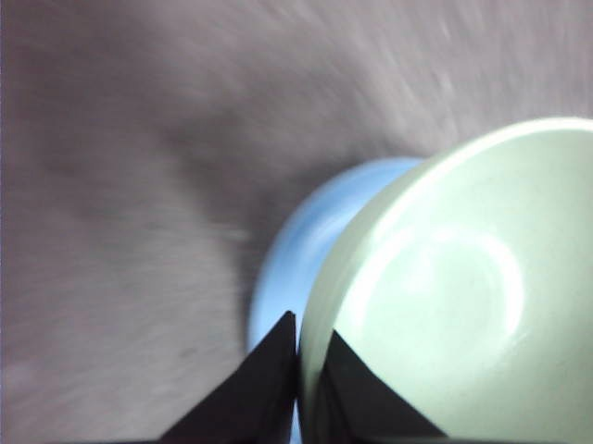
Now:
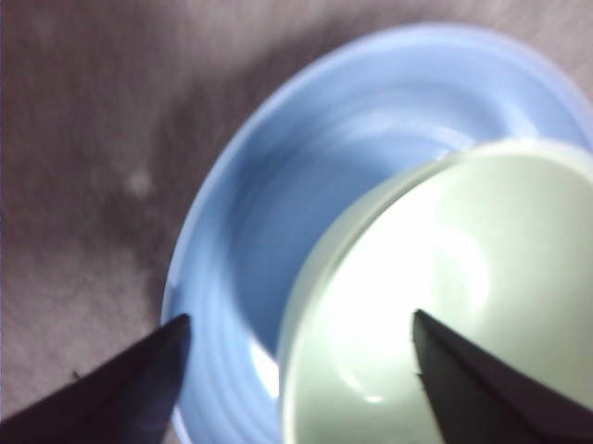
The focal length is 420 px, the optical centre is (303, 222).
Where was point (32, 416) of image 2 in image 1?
on the gripper
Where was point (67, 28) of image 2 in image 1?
[215, 148]
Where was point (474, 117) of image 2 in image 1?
hidden
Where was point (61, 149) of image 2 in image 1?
[204, 212]
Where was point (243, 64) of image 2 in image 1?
[305, 171]
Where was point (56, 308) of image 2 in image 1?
[188, 307]
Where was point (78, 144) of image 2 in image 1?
[213, 210]
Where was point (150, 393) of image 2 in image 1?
on the gripper
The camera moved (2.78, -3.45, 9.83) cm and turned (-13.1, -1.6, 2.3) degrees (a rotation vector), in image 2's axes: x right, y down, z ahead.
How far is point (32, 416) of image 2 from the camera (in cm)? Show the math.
In image 1: it moves with the camera, so can't triangulate
Estimated depth ~ 7.3 cm
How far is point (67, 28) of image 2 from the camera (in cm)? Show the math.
In image 1: (215, 148)
Lens distortion: small
Corrected for the turn = (215, 148) rotated by (13.1, 1.6, -2.3) degrees = (216, 47)
Shift in x = 216 - 67 = 149 px
Pixels from centre = 216 - 303 = -87 px
Depth = (focal length * move right - pixels from centre * move ahead) / shift = (420 * 2.78 - (-87) * 9.83) / 149 = (1167.6 - (-855.21)) / 149 = 2022.81 / 149 = 13.6 cm
